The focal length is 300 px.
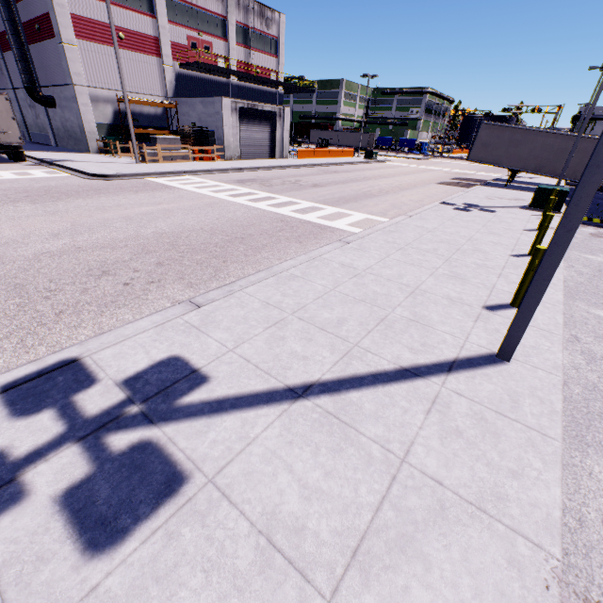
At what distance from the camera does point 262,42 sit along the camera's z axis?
117 ft

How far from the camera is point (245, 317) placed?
496cm

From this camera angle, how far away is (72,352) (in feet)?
12.9

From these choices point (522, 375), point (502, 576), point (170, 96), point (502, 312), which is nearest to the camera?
point (502, 576)

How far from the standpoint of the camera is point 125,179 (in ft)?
56.8

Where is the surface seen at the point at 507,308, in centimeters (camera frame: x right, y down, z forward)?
(395, 14, 578)

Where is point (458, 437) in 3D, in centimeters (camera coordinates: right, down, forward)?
(165, 144, 318)

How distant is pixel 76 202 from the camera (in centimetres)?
1208

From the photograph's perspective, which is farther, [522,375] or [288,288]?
[288,288]

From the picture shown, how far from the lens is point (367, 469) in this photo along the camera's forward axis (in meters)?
2.81

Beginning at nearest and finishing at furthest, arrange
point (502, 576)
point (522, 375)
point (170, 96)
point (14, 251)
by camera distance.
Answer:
point (502, 576), point (522, 375), point (14, 251), point (170, 96)

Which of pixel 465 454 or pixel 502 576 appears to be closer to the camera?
pixel 502 576

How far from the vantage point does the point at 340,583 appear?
82.1 inches

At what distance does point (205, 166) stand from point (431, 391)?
24.3 metres

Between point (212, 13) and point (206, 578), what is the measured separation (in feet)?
139

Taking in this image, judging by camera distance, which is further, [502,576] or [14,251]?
[14,251]

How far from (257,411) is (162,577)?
1.50m

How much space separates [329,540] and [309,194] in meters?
16.4

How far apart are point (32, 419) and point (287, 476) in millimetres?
2655

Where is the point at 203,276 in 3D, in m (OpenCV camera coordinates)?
(-2.23, -0.56, 6.82)

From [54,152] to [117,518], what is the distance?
33.5 metres

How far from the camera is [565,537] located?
2.55 meters

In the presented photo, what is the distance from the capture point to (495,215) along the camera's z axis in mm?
13492
